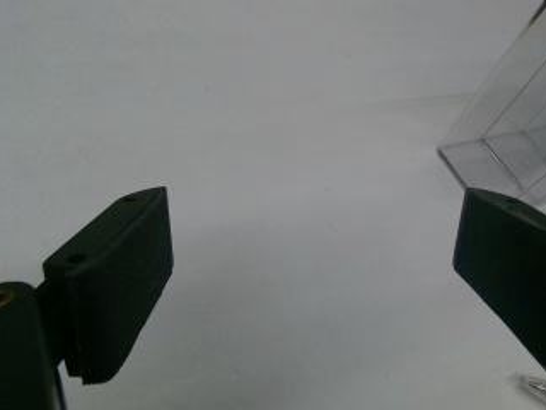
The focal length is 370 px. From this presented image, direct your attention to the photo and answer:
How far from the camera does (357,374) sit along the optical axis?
0.159 meters

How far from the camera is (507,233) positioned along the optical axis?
0.276 ft

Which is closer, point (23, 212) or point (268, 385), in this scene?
point (268, 385)

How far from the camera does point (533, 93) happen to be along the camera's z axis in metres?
0.183

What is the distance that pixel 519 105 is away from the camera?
0.193 metres

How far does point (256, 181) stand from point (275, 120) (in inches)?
2.07

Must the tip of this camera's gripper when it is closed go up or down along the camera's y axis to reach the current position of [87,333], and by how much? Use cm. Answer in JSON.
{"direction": "down", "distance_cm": 2.1}

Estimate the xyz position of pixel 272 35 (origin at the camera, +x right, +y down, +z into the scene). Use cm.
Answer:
(0.0, -13.5, 29.3)

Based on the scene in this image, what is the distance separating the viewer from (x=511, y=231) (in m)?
0.083

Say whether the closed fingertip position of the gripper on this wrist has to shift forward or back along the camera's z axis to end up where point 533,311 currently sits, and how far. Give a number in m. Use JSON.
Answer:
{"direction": "back", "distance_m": 0.033}

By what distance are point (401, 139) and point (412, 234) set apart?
0.076 metres

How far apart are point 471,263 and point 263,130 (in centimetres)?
16.1

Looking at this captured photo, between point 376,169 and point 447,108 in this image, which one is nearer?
point 376,169

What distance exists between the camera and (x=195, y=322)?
162 millimetres

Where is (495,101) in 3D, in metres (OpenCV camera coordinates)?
(0.126, -0.059, 0.203)

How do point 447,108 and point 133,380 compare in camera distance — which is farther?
point 447,108

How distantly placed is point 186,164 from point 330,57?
0.507 ft

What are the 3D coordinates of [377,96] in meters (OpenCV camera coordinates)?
(0.078, -0.080, 0.270)

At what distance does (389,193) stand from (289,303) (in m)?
0.094

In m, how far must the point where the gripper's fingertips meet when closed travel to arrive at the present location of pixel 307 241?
0.084

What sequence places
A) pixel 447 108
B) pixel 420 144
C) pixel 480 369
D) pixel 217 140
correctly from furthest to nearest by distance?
pixel 447 108
pixel 420 144
pixel 217 140
pixel 480 369

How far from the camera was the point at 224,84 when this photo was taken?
25.1 centimetres

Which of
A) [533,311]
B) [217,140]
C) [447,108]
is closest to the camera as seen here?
[533,311]

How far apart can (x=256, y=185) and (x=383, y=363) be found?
11.0cm

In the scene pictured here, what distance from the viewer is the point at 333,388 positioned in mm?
154

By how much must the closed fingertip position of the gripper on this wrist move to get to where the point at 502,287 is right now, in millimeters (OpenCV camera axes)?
(40, 18, -25)

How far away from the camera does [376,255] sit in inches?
7.65
